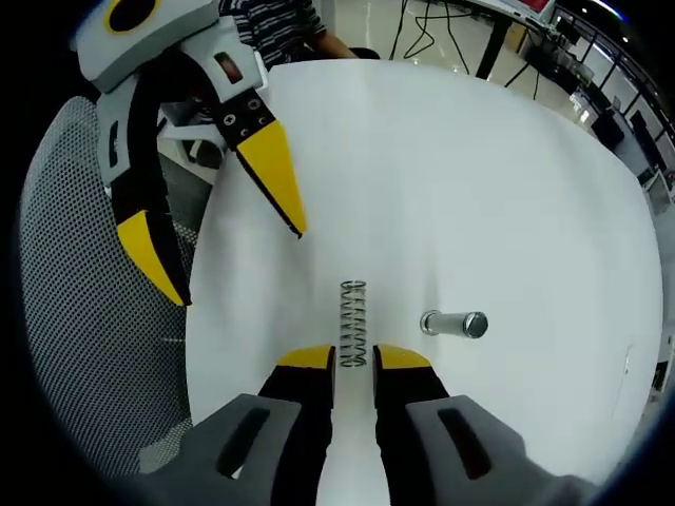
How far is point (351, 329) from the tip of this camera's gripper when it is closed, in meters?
0.01

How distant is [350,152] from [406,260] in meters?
0.10

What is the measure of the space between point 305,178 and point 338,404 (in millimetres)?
161

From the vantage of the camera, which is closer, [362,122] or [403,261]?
[403,261]

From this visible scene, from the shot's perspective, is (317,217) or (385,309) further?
(317,217)

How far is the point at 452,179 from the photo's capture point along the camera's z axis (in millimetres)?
162

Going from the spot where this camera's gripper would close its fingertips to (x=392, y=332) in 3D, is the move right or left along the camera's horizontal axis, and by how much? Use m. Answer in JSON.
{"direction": "right", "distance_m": 0.025}

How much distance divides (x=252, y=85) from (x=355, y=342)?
0.479 feet

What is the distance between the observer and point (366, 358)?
124 mm

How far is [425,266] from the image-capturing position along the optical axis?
14.1cm

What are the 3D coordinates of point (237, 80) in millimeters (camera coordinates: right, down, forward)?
(-48, -76, 69)

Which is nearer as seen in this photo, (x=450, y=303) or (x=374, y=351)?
(x=374, y=351)

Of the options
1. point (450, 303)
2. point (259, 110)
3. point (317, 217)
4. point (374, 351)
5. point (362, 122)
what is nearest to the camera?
point (259, 110)

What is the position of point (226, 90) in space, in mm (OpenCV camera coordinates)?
(-52, -70, 68)

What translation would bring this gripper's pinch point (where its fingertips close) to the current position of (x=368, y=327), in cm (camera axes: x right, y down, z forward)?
(1.0, -1.5, 0.5)

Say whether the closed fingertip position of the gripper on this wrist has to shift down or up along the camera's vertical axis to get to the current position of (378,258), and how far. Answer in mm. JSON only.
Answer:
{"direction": "up", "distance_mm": 57}

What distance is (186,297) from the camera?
8.1 centimetres

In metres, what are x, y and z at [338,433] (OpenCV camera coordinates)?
(-0.005, 0.117, 0.108)

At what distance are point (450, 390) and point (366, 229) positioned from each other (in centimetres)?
12.5

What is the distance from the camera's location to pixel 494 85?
0.22 m

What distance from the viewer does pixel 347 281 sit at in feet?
0.46

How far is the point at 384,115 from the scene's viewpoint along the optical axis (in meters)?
0.19

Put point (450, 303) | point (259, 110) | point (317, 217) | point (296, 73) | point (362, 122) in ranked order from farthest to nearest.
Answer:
point (296, 73) → point (362, 122) → point (317, 217) → point (450, 303) → point (259, 110)

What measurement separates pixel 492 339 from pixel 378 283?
93mm

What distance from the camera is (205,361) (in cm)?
12.3

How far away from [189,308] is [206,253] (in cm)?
4.5

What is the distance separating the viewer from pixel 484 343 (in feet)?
0.40
